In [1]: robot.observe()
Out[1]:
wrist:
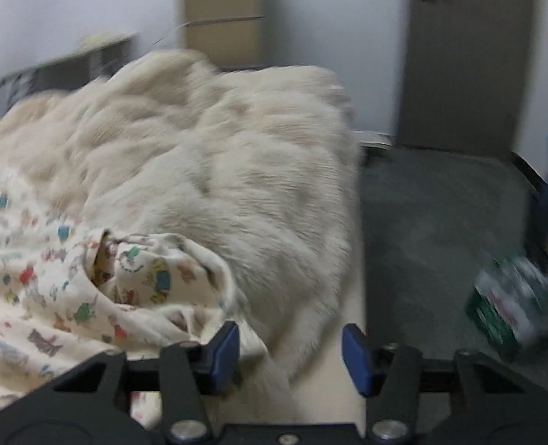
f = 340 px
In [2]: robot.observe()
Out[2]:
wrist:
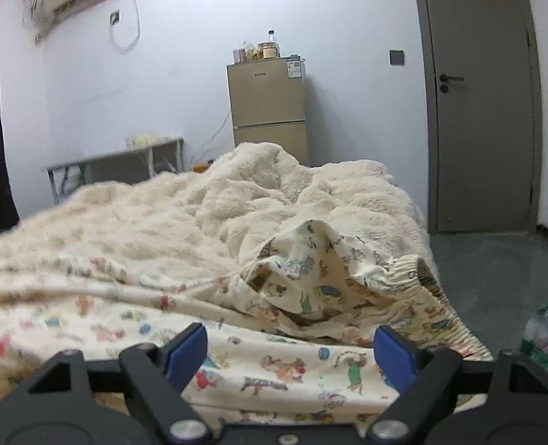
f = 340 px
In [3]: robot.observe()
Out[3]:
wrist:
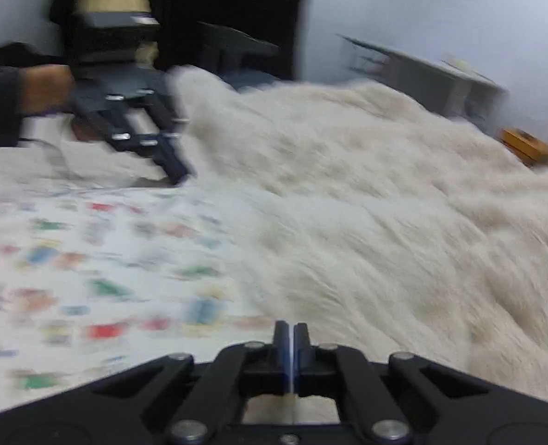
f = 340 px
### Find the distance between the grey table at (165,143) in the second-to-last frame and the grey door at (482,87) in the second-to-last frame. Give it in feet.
6.6 feet or so.

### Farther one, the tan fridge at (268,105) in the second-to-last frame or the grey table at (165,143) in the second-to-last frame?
The grey table, it's more distant.

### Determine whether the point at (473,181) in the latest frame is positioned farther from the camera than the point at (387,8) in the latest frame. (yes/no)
no

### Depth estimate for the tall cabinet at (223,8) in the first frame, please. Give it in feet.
The tall cabinet at (223,8) in the first frame sits about 4.4 feet away.

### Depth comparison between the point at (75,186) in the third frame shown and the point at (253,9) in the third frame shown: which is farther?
The point at (253,9) in the third frame shown sits farther back.

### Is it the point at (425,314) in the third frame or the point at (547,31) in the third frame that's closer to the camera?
The point at (425,314) in the third frame sits closer.

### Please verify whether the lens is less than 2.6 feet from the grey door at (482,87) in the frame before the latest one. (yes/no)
no

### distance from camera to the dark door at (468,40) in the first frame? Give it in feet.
It's 4.9 feet away.

